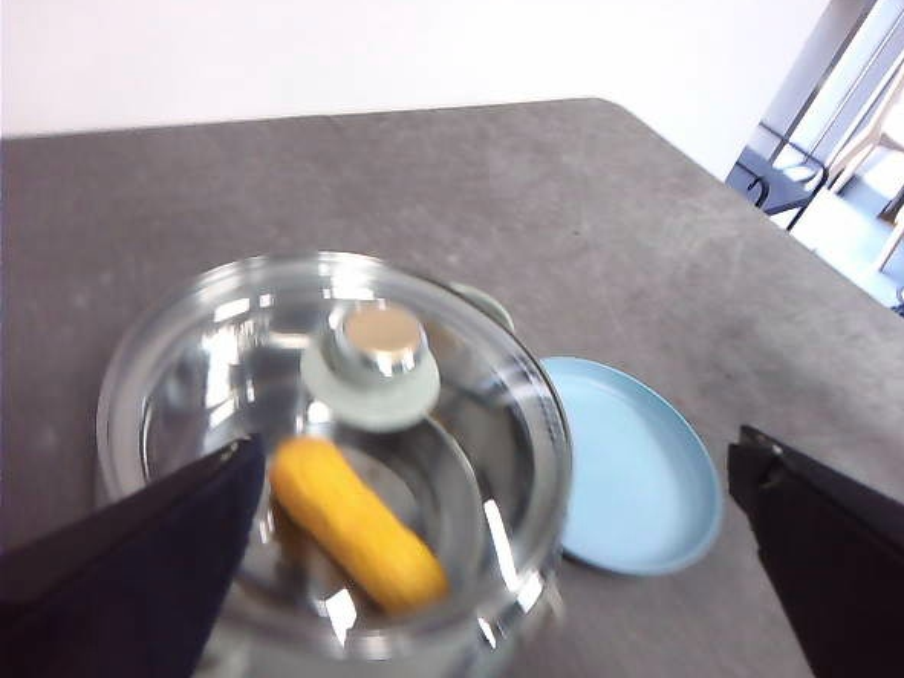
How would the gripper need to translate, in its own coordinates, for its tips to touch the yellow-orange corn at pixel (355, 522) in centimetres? Estimate: 7.9 centimeters left, 16.8 centimeters down and 20.0 centimeters forward.
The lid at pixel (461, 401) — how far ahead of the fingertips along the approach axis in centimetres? About 30.1 centimeters.
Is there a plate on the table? Yes, there is a light blue round plate on the table.
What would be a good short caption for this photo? Lidded pot and blue plate on a grey table
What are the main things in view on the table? A pot with a clear lid, a yellow-orange corn-like item, a light blue plate
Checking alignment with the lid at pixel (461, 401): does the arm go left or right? Left, that's it.
